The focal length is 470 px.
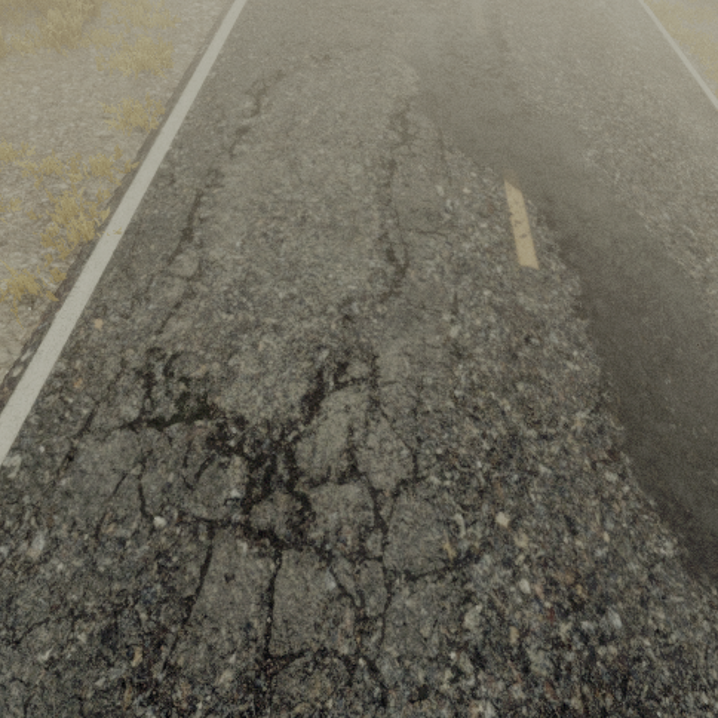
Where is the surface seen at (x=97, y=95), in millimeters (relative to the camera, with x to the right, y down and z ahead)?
(-3023, -3030, 5271)

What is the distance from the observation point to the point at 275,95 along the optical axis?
5.48 meters

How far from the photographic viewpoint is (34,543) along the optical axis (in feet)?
8.17

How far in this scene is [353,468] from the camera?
3.01m

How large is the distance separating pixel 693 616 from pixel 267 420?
276cm

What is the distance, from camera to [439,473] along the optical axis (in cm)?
308

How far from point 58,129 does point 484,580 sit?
5.73 metres

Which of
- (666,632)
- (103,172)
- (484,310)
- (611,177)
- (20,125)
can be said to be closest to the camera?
(666,632)

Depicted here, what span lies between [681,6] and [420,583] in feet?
41.6

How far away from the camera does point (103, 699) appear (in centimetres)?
216

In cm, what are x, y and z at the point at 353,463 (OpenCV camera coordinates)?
(-4, 67, 302)

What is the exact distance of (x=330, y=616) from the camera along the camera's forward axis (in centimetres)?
251

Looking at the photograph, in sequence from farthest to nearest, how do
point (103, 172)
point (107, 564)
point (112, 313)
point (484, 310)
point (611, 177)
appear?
point (611, 177) > point (103, 172) > point (484, 310) > point (112, 313) > point (107, 564)

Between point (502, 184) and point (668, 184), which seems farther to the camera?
point (668, 184)

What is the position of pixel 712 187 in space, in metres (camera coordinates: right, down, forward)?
(4.14, -2.02, 5.89)

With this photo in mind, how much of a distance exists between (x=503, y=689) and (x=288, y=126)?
521 cm

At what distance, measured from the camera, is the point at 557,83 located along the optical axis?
6.72 meters

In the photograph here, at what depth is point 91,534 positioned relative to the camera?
2.56 metres

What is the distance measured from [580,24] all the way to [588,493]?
855 centimetres

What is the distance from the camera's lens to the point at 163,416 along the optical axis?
3017mm

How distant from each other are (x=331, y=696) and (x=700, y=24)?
13.4 metres

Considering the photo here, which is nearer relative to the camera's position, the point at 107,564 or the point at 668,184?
the point at 107,564

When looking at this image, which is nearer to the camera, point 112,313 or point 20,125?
point 112,313
